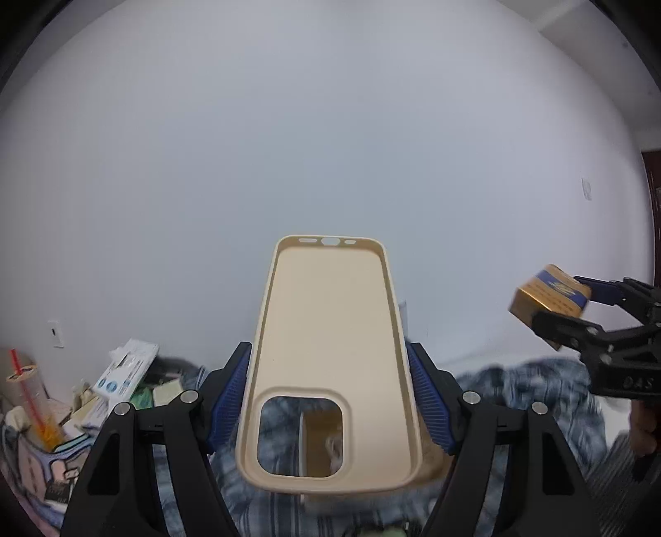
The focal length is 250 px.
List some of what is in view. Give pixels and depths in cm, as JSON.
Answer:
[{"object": "held phone case", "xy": [331, 351], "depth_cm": 11.5}, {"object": "pale wall", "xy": [331, 136], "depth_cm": 48.8}]

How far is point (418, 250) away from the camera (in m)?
0.548

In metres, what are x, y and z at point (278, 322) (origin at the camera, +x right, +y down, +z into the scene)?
(-0.026, 0.022, 0.125)

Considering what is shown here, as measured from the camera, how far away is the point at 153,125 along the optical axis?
42.3 centimetres

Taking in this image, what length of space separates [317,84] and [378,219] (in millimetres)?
353

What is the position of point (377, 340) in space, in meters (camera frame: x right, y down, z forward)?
(0.023, 0.030, 0.119)

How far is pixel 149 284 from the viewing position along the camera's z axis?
1.576 feet

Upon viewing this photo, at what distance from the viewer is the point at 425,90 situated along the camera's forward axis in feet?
1.605

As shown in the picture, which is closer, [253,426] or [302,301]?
[253,426]

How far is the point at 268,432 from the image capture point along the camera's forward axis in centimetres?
35.8

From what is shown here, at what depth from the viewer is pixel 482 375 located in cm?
39.1

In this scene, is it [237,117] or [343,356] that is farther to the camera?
[237,117]

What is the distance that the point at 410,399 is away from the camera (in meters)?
0.094

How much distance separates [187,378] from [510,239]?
2.846 ft

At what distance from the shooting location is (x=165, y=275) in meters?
0.484

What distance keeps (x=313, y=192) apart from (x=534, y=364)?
63.8 cm

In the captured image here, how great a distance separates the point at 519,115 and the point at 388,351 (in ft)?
2.995

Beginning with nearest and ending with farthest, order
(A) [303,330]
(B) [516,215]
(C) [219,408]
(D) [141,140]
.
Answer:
(C) [219,408], (A) [303,330], (D) [141,140], (B) [516,215]
